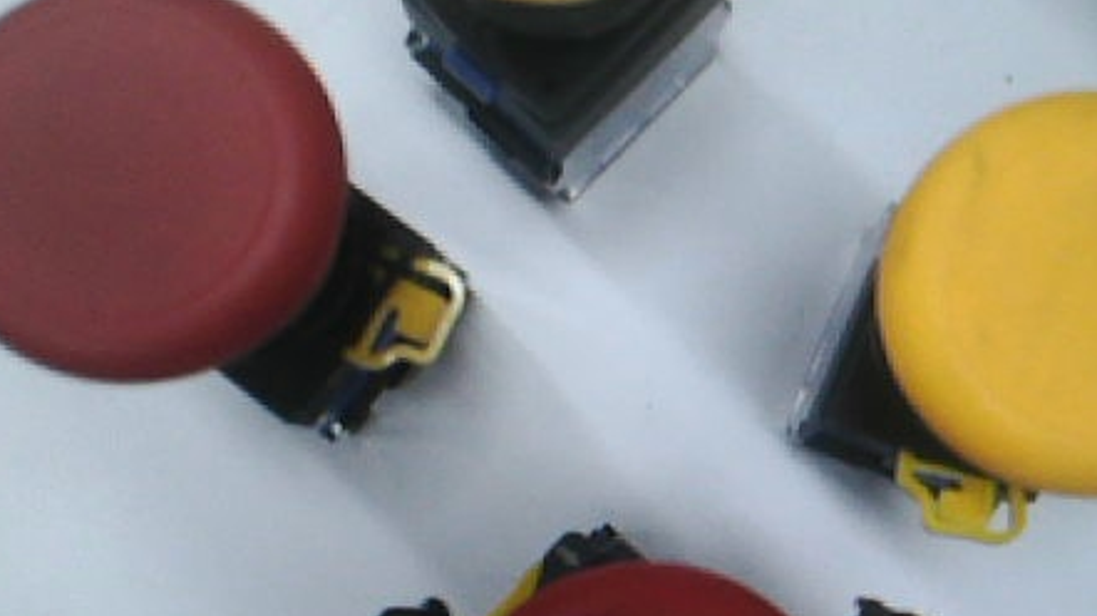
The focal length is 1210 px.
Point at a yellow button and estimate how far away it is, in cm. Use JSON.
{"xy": [1088, 281], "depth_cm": 11.0}
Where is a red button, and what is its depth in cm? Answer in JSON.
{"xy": [135, 172], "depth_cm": 11.0}
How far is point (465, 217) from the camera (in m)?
0.186
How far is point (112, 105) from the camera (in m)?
0.110
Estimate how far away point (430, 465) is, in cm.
18.3
